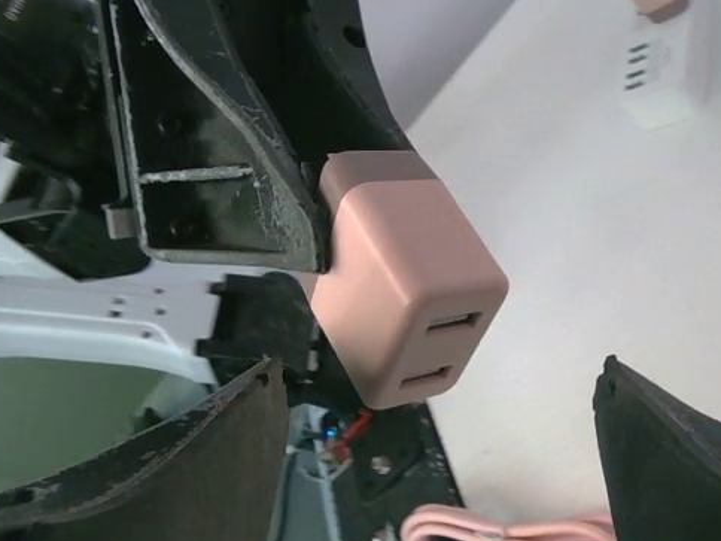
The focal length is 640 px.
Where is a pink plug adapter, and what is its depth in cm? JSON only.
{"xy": [410, 291], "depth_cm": 11.8}
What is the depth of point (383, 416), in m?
0.516
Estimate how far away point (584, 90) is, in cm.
50.1
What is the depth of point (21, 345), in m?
0.436
